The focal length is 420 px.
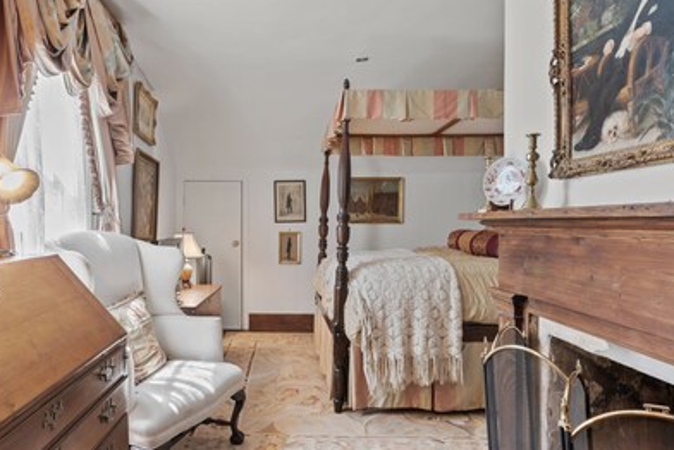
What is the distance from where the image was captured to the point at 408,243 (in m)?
4.96

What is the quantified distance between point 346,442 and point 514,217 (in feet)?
4.95

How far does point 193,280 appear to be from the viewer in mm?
4057

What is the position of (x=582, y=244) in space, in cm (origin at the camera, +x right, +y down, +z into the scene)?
(68, 6, 131)

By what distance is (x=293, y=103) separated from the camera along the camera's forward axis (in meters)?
3.98

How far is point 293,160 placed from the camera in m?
4.66

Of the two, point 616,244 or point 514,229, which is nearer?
point 616,244

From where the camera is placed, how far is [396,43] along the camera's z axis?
3272 mm

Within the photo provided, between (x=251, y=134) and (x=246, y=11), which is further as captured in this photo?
(x=251, y=134)

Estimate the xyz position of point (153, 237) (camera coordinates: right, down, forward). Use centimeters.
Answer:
(-163, 11, 346)

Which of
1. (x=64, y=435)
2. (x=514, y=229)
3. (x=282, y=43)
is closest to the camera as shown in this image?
(x=64, y=435)

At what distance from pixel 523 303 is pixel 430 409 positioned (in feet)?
4.54

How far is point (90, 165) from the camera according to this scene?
7.56 ft

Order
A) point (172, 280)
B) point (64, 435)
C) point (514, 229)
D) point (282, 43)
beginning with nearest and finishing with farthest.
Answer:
point (64, 435)
point (514, 229)
point (172, 280)
point (282, 43)

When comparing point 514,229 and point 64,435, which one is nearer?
point 64,435

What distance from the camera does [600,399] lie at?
5.00 feet

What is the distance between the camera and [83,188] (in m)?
2.29

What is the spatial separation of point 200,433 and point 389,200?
3.33m

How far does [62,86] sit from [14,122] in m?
0.73

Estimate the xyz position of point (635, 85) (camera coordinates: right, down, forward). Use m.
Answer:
(0.87, -0.42, 1.39)

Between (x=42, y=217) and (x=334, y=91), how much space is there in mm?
2736

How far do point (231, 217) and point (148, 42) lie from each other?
2188mm

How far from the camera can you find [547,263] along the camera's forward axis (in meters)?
1.48
